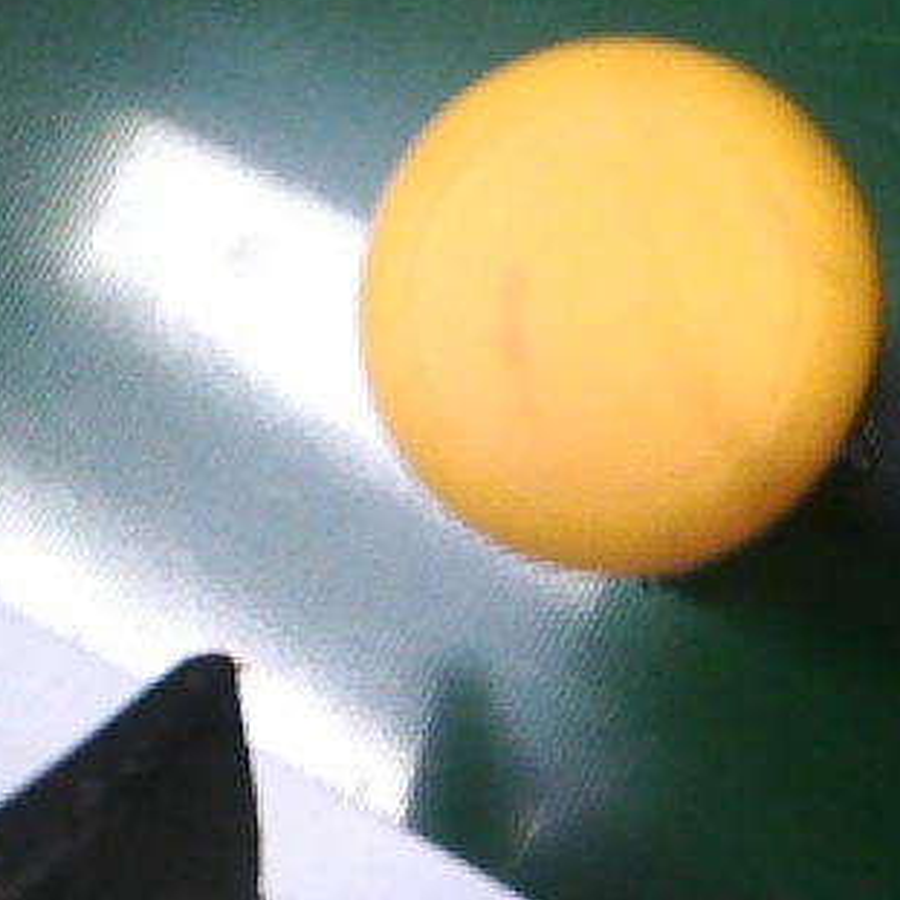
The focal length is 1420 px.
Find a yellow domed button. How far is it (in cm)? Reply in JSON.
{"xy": [620, 308], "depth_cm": 10.4}
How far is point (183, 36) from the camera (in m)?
0.18
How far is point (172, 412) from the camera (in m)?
0.18
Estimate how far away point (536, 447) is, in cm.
10.4
